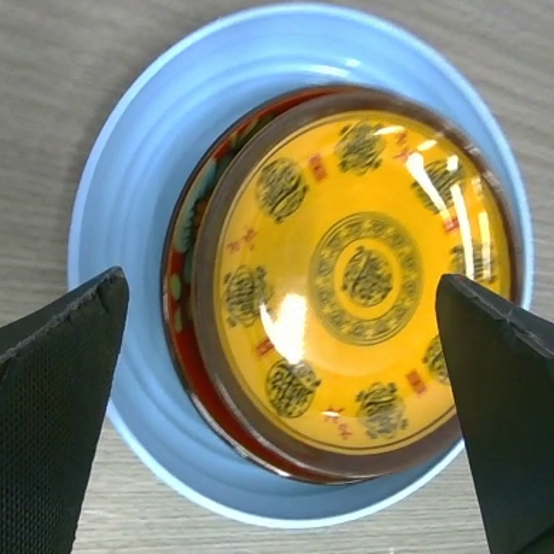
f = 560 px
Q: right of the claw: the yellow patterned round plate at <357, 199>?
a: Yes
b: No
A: a
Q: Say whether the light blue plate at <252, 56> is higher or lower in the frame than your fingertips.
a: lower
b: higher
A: b
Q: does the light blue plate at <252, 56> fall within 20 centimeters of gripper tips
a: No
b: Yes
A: b
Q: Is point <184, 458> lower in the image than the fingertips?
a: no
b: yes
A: b
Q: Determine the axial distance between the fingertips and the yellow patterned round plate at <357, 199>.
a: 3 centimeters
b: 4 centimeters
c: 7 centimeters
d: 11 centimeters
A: c
